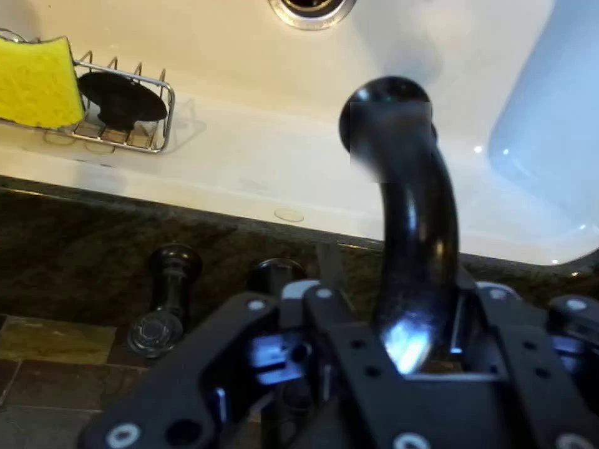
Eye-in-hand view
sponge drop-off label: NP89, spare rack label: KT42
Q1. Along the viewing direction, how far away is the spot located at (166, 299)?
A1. 37.5 cm

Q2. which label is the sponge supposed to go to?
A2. The sponge should go to NP89.

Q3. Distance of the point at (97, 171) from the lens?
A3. 41.2 cm

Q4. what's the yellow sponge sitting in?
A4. The yellow sponge is in a metal wire rack at the side of the sink.

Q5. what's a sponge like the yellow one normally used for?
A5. Scrubbing and washing dishes

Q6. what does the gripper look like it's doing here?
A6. Reaching for the dark faucet

